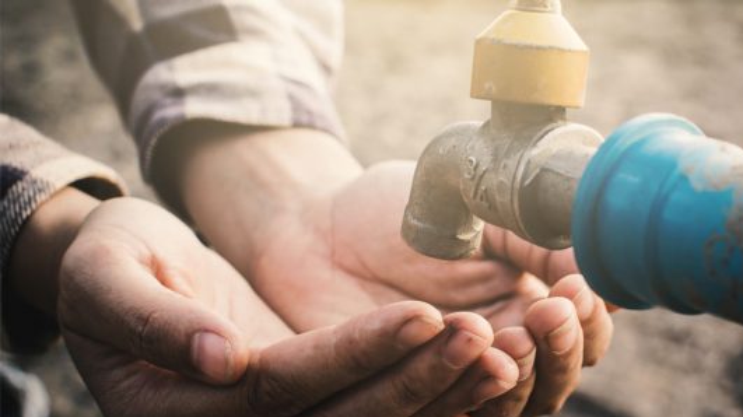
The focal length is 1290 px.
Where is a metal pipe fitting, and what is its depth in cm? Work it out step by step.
Position in the image: (498, 181)
Edges: (403, 227), (598, 133)
Size in pixels = √((598 - 403)² + (227 - 133)²) = 216 px
Real size ≈ 6.0 cm
Depth = focal length · real size / size in pixels = 1290 · 6.0 / 216 = 35.8 cm
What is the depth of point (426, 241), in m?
0.394
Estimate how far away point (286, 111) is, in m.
0.513
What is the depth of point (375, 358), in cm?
35.8
